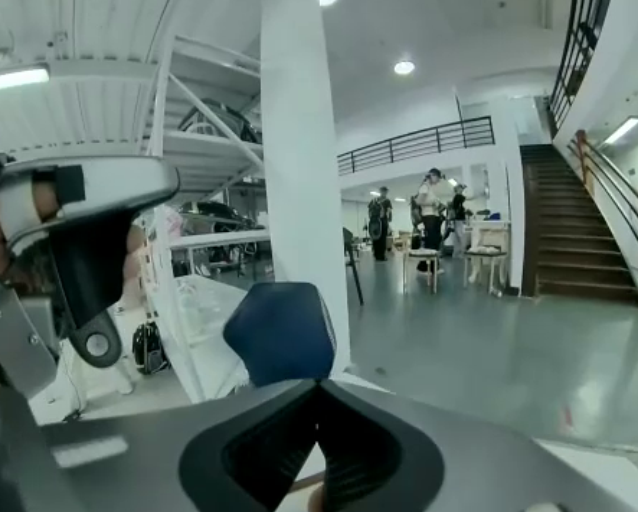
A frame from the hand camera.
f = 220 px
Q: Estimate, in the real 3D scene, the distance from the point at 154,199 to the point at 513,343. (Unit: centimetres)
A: 179.9 centimetres
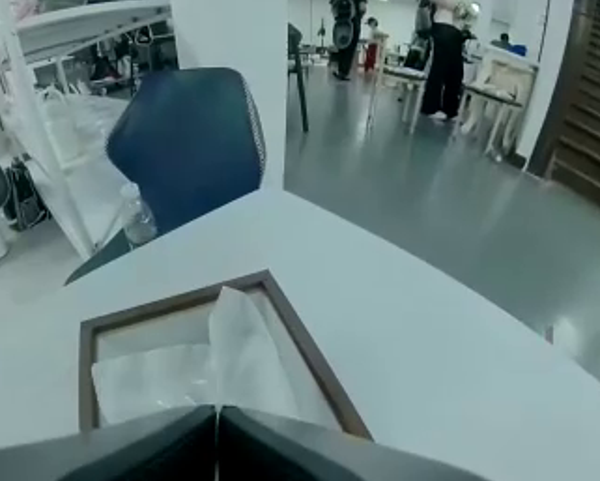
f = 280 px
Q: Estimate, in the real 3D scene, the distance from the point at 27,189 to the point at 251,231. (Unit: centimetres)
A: 187.5 centimetres
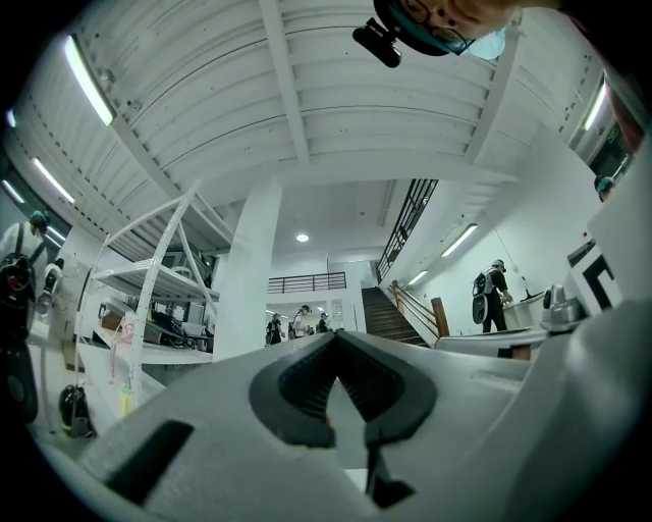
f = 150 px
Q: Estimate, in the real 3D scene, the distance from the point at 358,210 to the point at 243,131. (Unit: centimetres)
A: 528.1 centimetres
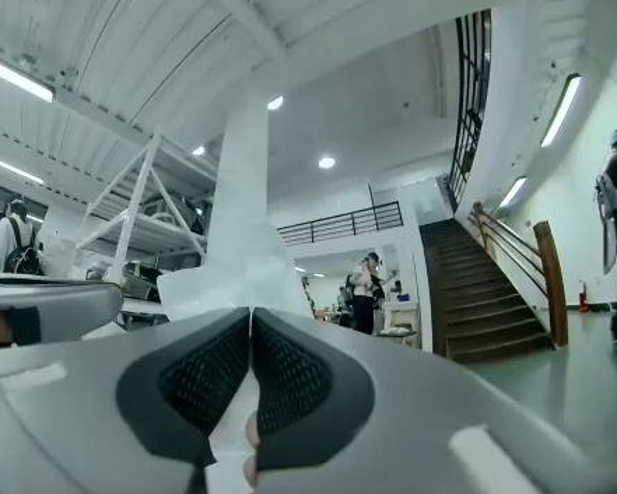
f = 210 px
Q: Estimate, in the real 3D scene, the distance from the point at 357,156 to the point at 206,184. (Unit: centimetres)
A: 616.8 centimetres
